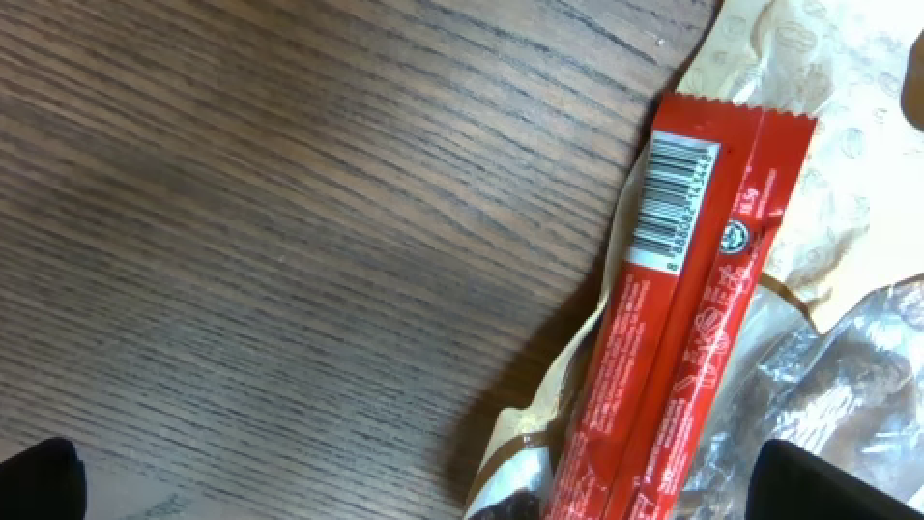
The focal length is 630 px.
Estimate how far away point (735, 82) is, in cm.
14.8
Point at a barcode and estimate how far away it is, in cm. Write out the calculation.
Location: (683, 155)
Endpoints: (654, 267), (686, 138)
Apparent span = √((686 − 654)² + (267 − 138)²) = 133 px
Real span ≈ 3.2 cm
Distance from the camera = focal length × real span ÷ apparent span = 630 × 3.2 ÷ 133 = 15.2 cm
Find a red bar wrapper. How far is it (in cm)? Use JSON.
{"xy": [725, 153], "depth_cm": 14.5}
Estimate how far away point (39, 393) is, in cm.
16.9
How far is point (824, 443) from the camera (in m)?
0.158
